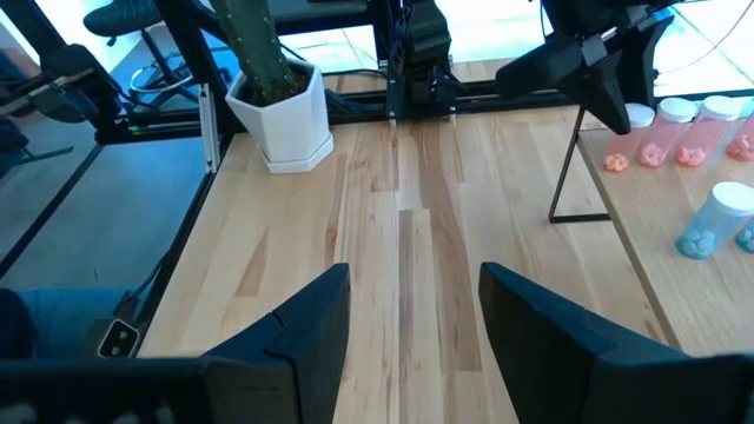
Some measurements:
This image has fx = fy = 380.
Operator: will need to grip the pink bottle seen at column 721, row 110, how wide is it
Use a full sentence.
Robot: The physical width of the pink bottle seen at column 721, row 110 comes out to 0.026 meters.
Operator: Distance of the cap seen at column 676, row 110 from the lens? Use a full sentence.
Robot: By my estimate, the cap seen at column 676, row 110 is 0.318 meters from the camera.
